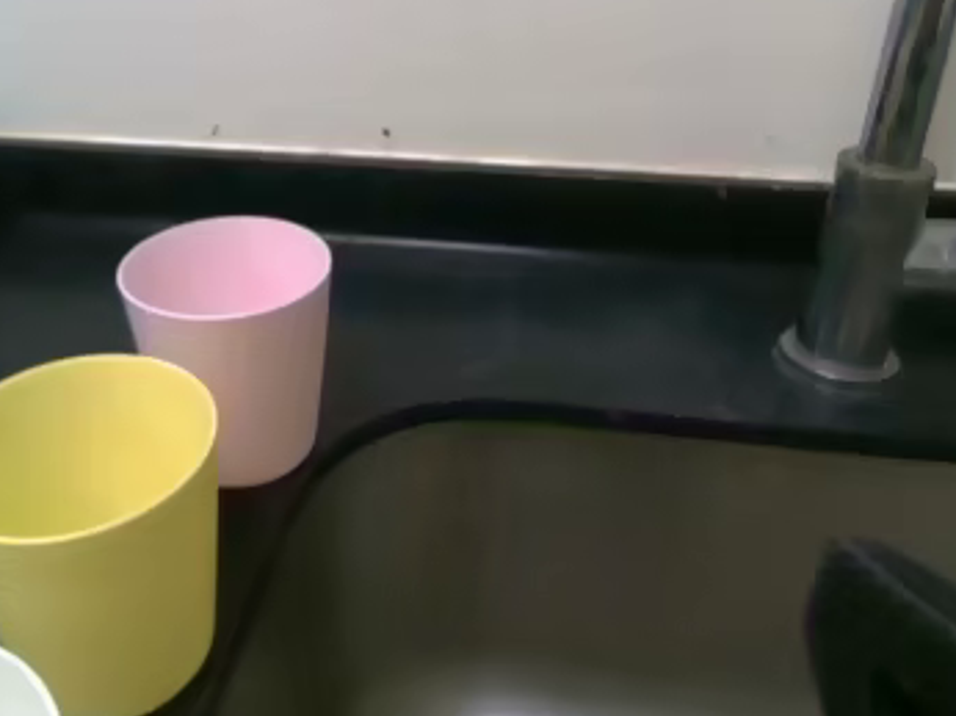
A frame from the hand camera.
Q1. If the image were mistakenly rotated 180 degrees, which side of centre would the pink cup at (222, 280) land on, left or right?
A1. Right

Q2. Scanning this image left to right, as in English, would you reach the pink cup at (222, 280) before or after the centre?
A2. Before

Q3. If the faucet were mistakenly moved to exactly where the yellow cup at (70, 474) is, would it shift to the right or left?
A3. Left

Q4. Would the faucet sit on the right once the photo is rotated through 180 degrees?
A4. No

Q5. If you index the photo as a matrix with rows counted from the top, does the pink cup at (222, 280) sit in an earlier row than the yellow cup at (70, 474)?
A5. Yes

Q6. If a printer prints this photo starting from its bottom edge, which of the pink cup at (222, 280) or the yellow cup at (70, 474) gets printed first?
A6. The yellow cup

